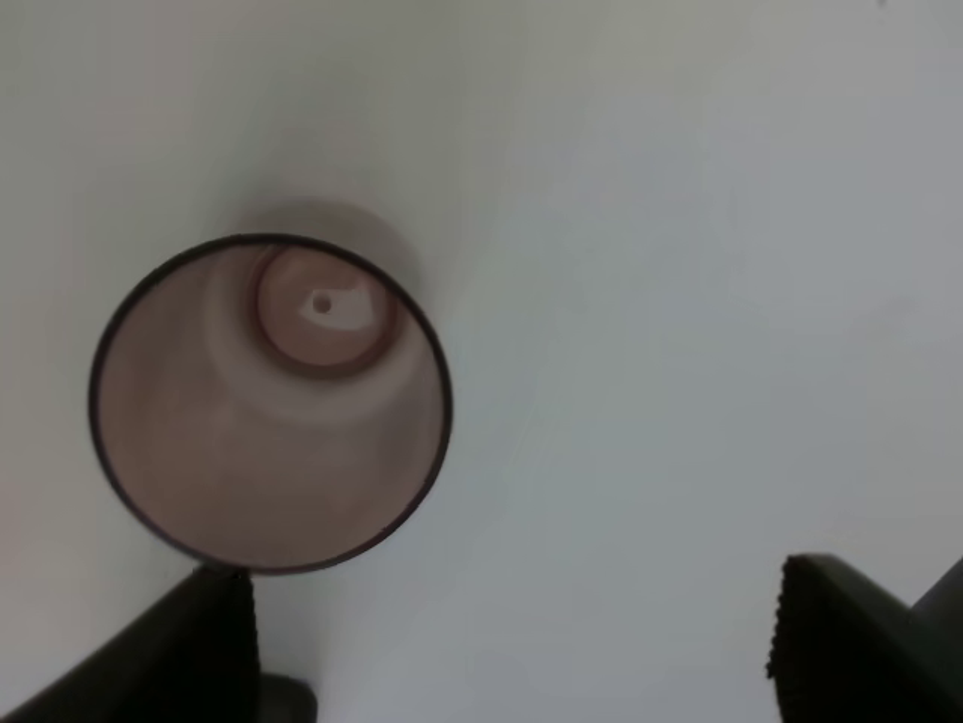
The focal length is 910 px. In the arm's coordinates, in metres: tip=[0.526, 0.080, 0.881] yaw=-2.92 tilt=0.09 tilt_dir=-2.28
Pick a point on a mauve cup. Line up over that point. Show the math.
Mauve cup: at (273, 384)
Going straight down, the gripper lands at: (458, 289)
Gap right in the picture ≈ -0.055 m
Gap up in the picture ≈ -0.026 m
Picture right, in the arm's axes = (cos(yaw), sin(yaw)) = (cos(-2.92), sin(-2.92)) = (-0.976, -0.220)
Picture up, in the arm's axes = (-sin(yaw), cos(yaw)) = (0.220, -0.976)
Move = gap right × picture right + gap up × picture up = -0.055 × (-0.976, -0.220) + (-0.026) × (0.220, -0.976) = (0.048, 0.037) m
New position = tip + move = (0.526, 0.080) + (0.048, 0.037) = (0.574, 0.117) m
Length of the move = √(0.048² + 0.037²) = 0.061 m
Already lined up (within 0.02 m)? 0.061 ≥ 0.02, so no
